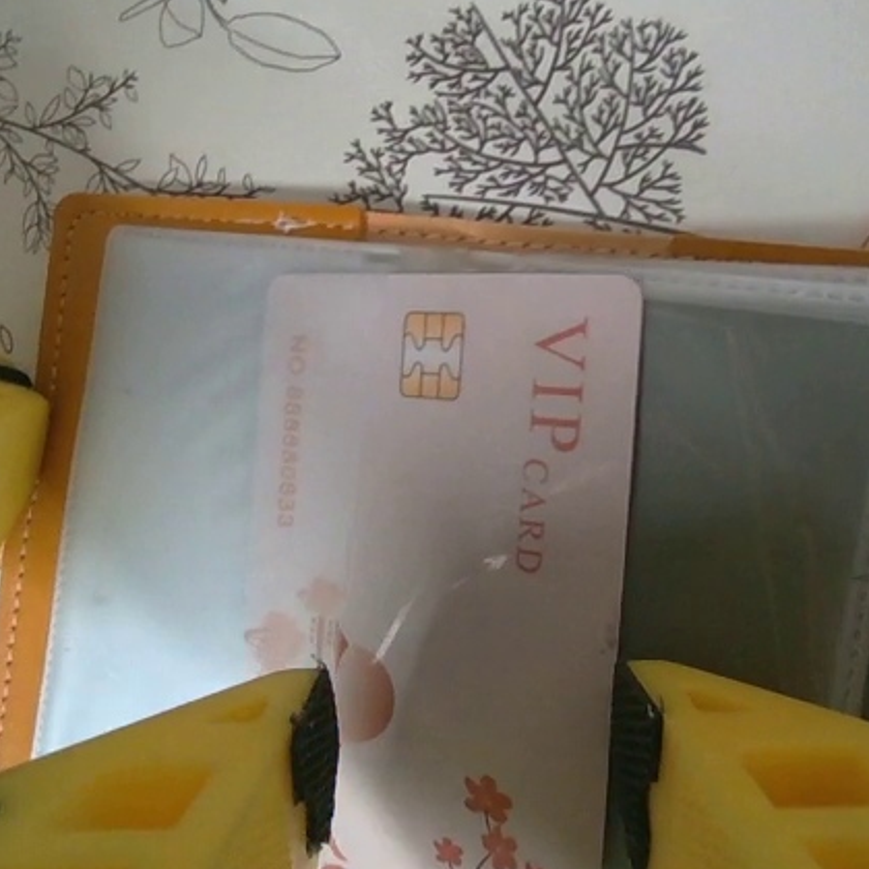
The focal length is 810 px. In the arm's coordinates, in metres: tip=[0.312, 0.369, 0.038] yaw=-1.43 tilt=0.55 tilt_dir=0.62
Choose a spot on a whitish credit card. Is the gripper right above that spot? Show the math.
Whitish credit card: at (460, 499)
Where the gripper would land: (495, 677)
Gap right in the image ≈ -0.004 m
Gap up in the image ≈ 0.023 m
Image right, in the arm's axes = (cos(yaw), sin(yaw)) = (cos(-1.43), sin(-1.43)) = (0.140, -0.990)
Image up, in the arm's axes = (-sin(yaw), cos(yaw)) = (0.990, 0.140)
Move = gap right · image right + gap up · image up = -0.004 · (0.140, -0.990) + 0.023 · (0.990, 0.140) = (0.022, 0.007) m
Goal = tip + move = (0.312, 0.369) + (0.022, 0.007) = (0.334, 0.376) m
Distance to move = √(0.022² + 0.007²) = 0.023 m
Lined up (within 0.02 m)? 0.023 ≥ 0.02, so no
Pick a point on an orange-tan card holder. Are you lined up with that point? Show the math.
Orange-tan card holder: at (67, 416)
Where the gripper would land: (495, 677)
Gap right in the image ≈ -0.075 m
Gap up in the image ≈ 0.035 m
Image right, in the arm's axes = (cos(yaw), sin(yaw)) = (cos(-1.43), sin(-1.43)) = (0.140, -0.990)
Image up, in the arm's axes = (-sin(yaw), cos(yaw)) = (0.990, 0.140)
Move = gap right · image right + gap up · image up = -0.075 · (0.140, -0.990) + 0.035 · (0.990, 0.140) = (0.024, 0.079) m
Goal = tip + move = (0.312, 0.369) + (0.024, 0.079) = (0.336, 0.448) m
Distance to move = √(0.024² + 0.079²) = 0.083 m
Lined up (within 0.02 m)? 0.083 ≥ 0.02, so no
